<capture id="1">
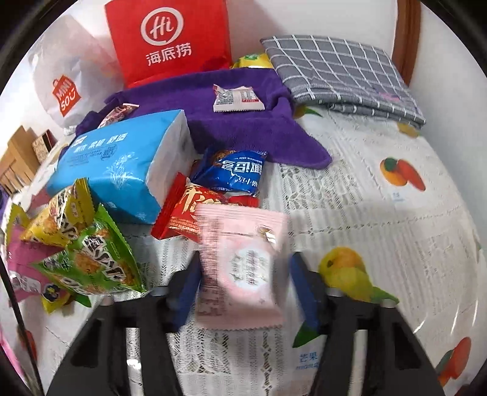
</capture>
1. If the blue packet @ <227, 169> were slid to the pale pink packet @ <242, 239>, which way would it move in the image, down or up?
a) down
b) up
a) down
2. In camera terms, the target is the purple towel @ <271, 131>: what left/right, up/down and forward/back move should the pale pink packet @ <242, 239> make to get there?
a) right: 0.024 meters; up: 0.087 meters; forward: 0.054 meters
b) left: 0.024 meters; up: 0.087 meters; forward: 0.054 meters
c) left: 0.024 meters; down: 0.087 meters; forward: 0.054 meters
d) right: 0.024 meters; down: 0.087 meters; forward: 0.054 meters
a) right: 0.024 meters; up: 0.087 meters; forward: 0.054 meters
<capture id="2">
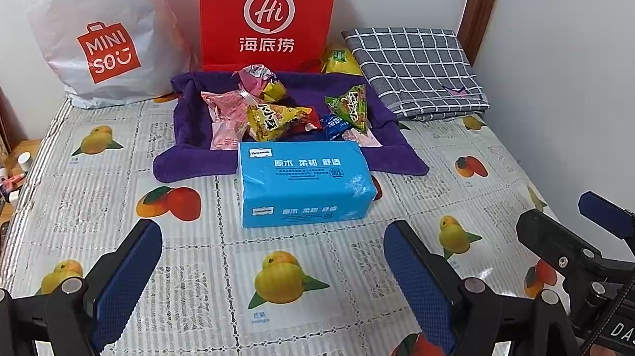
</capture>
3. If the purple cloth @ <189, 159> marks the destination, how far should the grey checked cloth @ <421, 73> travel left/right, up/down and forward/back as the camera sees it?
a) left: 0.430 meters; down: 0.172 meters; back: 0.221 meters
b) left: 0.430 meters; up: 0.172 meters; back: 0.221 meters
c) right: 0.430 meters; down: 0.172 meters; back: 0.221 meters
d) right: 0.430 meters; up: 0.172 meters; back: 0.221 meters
a) left: 0.430 meters; down: 0.172 meters; back: 0.221 meters
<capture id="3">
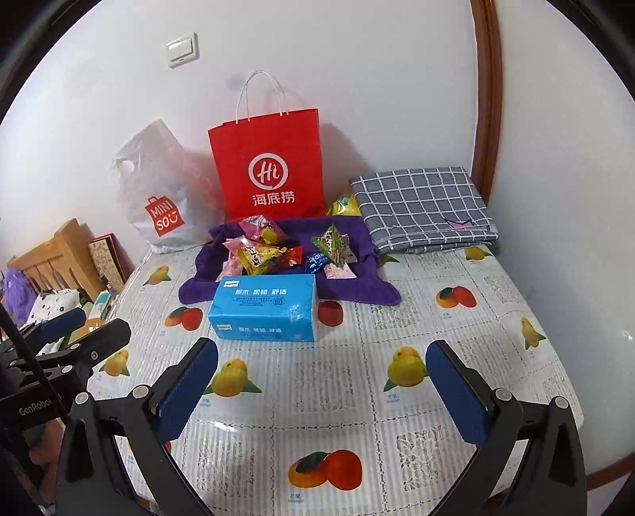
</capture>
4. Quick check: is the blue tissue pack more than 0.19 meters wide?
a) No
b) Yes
a) No
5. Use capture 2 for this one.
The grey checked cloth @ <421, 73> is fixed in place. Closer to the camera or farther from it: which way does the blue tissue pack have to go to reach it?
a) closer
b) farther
b) farther
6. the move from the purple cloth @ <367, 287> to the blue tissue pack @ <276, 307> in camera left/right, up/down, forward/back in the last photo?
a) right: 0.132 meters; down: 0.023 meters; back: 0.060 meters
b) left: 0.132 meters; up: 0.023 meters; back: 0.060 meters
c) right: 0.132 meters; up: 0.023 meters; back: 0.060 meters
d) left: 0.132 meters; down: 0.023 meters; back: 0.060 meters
d) left: 0.132 meters; down: 0.023 meters; back: 0.060 meters
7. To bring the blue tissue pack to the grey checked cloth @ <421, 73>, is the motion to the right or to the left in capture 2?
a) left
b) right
b) right
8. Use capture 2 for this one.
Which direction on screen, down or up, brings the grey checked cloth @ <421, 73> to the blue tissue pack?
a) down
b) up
a) down
